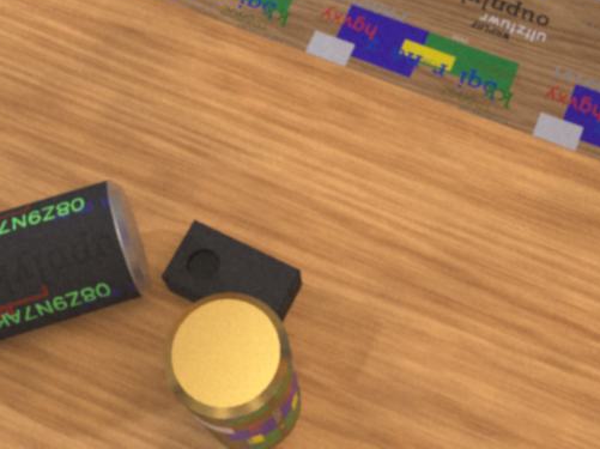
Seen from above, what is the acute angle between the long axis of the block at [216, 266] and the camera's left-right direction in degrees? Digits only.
27
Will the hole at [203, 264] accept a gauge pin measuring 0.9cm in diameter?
Yes
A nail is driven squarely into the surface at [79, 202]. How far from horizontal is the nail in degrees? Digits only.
62
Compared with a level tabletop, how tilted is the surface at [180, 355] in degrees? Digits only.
0
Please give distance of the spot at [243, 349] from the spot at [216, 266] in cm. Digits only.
13.4
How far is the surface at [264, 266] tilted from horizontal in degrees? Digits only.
0
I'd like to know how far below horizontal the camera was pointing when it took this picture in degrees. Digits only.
71
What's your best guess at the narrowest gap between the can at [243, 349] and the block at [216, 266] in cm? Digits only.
0.8
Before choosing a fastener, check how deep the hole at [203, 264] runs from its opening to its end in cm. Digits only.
0.7
